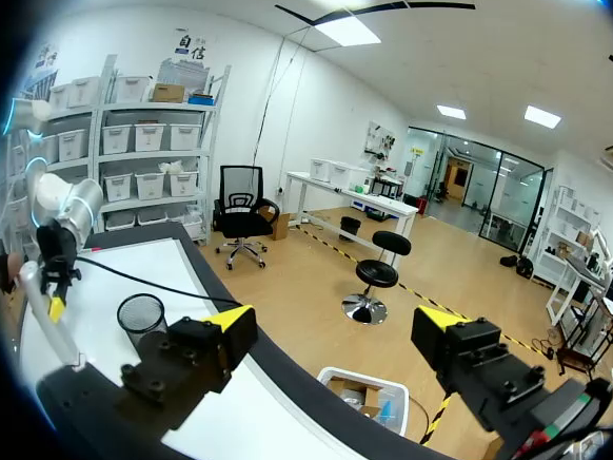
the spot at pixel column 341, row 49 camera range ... 2.387 meters
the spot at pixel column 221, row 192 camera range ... 1.881 meters
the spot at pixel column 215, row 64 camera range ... 1.793 meters
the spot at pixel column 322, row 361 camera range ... 1.155 meters
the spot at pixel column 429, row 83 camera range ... 2.720 meters
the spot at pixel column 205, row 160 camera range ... 2.205 meters
